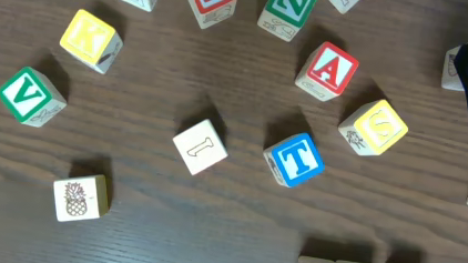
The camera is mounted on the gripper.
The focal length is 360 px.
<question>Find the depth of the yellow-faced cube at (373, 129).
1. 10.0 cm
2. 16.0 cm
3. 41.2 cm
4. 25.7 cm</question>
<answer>4. 25.7 cm</answer>
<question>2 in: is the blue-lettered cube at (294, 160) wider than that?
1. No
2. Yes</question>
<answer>1. No</answer>
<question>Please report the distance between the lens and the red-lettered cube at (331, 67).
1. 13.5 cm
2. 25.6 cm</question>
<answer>2. 25.6 cm</answer>
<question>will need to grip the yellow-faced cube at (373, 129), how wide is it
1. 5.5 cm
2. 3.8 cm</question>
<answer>2. 3.8 cm</answer>
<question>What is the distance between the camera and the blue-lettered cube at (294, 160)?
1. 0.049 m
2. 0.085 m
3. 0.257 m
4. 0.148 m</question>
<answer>3. 0.257 m</answer>
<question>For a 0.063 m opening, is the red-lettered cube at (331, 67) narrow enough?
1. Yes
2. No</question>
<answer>1. Yes</answer>
